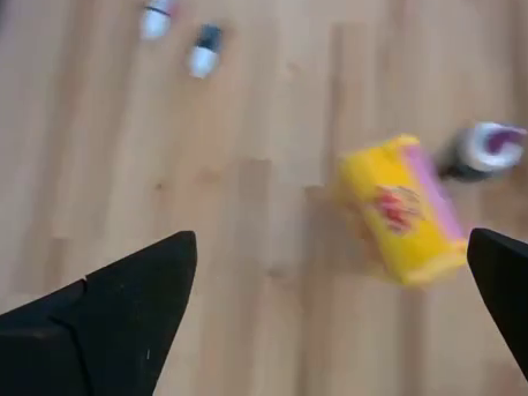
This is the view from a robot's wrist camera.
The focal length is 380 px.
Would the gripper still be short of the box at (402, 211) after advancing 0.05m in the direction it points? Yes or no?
yes
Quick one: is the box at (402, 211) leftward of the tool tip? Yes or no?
no
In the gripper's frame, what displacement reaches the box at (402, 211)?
0.037m to the right / 0.021m down / 0.073m forward
